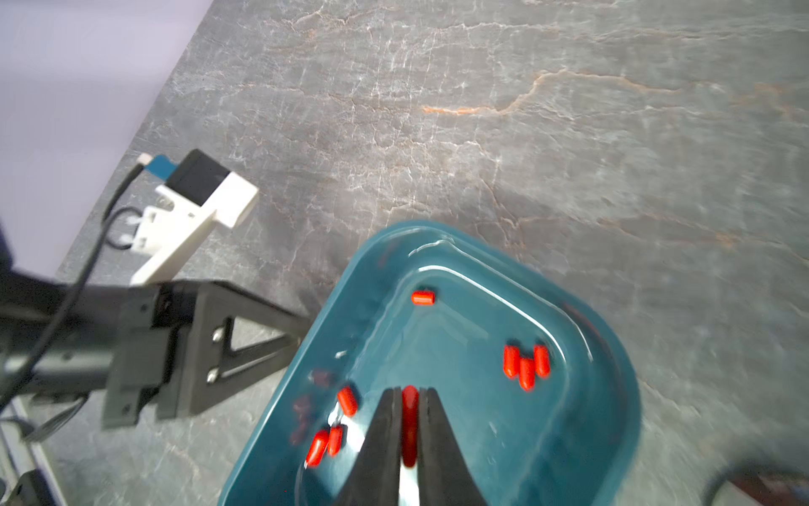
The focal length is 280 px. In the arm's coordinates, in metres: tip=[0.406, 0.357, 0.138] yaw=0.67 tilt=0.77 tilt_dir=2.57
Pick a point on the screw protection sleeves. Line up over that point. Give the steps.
Screw protection sleeves: at (410, 407)
Spot straight below the gripper: (407, 408)
Gap right in the image ≈ 0.004 m
Gap up in the image ≈ 0.003 m
Image right, in the arm's axes = (cos(yaw), sin(yaw)) = (cos(0.67), sin(0.67)) = (0.784, 0.621)
Image up, in the arm's axes = (-sin(yaw), cos(yaw)) = (-0.621, 0.784)
Move = gap right × image right + gap up × image up = 0.004 × (0.784, 0.621) + 0.003 × (-0.621, 0.784) = (0.001, 0.005) m
Target = tip + move = (0.406, 0.357) + (0.001, 0.005) = (0.407, 0.362) m
Length of the move = √(0.001² + 0.005²) = 0.005 m
Lined up before moving (within 0.02 m)? 0.005 < 0.02, so yes
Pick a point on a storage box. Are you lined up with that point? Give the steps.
Storage box: at (617, 386)
Spot straight below the gripper: (407, 408)
Gap right in the image ≈ 0.082 m
Gap up in the image ≈ 0.000 m
Image right, in the arm's axes = (cos(yaw), sin(yaw)) = (cos(0.67), sin(0.67)) = (0.784, 0.621)
Image up, in the arm's axes = (-sin(yaw), cos(yaw)) = (-0.621, 0.784)
Move = gap right × image right + gap up × image up = 0.082 × (0.784, 0.621) + 0.000 × (-0.621, 0.784) = (0.064, 0.051) m
Target = tip + move = (0.406, 0.357) + (0.064, 0.051) = (0.470, 0.408) m
Length of the move = √(0.064² + 0.051²) = 0.082 m
Lined up (within 0.02 m)? 0.082 ≥ 0.02, so no
